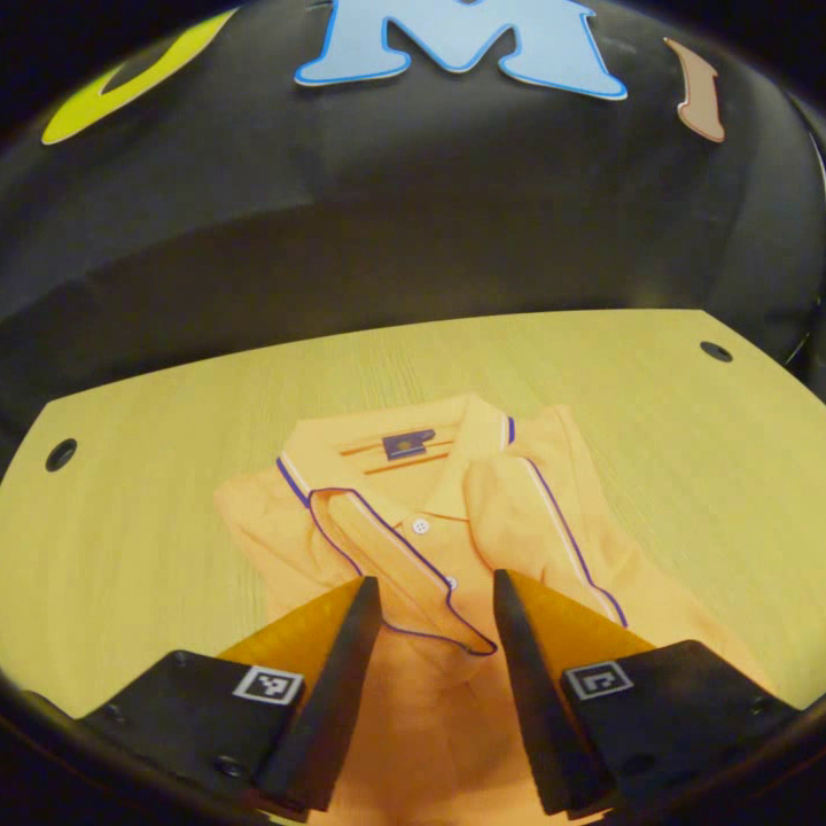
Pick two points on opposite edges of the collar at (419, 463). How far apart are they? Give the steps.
Physical span ~ 15.7 cm
Opposite edges: (290, 485), (501, 450)
Apparent span = sqrt((501 - 290)**2 + (485 - 450)**2) = 214 px
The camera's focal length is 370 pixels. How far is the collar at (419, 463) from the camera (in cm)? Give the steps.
Depth = focal length * physical span / apparent span = 370 * 15.7 / 214 = 27.1 cm
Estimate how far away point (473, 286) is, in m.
0.437
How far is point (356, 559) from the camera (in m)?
0.204
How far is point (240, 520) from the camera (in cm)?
22.1
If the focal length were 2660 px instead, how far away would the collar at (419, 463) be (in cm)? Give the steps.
Depth = focal length * physical span / apparent span = 2660 * 15.7 / 214 = 195.1 cm
